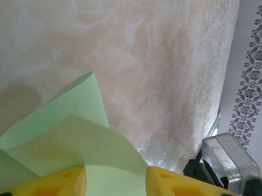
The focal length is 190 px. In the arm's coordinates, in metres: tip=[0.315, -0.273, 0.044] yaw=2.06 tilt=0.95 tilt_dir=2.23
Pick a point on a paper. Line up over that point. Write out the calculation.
Paper: at (73, 134)
Where the gripper would land: (96, 165)
Gap right in the image ≈ -0.008 m
Gap up in the image ≈ 0.020 m
Image right, in the arm's axes = (cos(yaw), sin(yaw)) = (cos(2.06), sin(2.06)) = (-0.470, 0.883)
Image up, in the arm's axes = (-sin(yaw), cos(yaw)) = (-0.883, -0.470)
Move = gap right × image right + gap up × image up = -0.008 × (-0.470, 0.883) + 0.020 × (-0.883, -0.470) = (-0.014, -0.016) m
Target = tip + move = (0.315, -0.273) + (-0.014, -0.016) = (0.301, -0.289) m
Distance to move = √((-0.014)² + (-0.016)²) = 0.021 m
Lined up before moving (within 0.02 m)? 0.021 ≥ 0.02, so no
